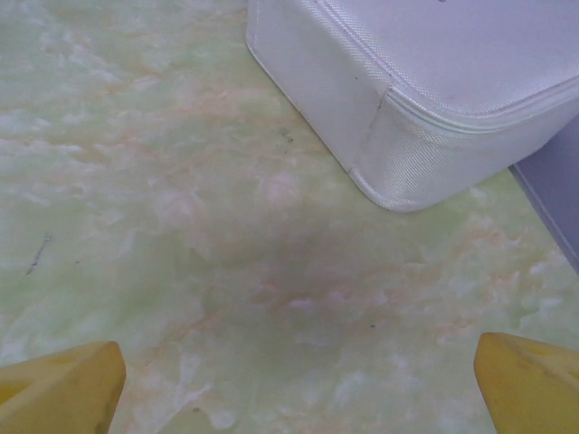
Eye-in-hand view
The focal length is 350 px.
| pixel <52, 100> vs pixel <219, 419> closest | pixel <219, 419> |
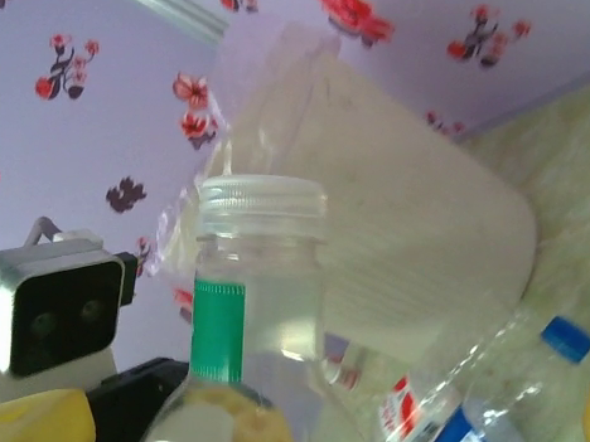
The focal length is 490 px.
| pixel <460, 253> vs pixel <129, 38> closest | pixel <460, 253> |
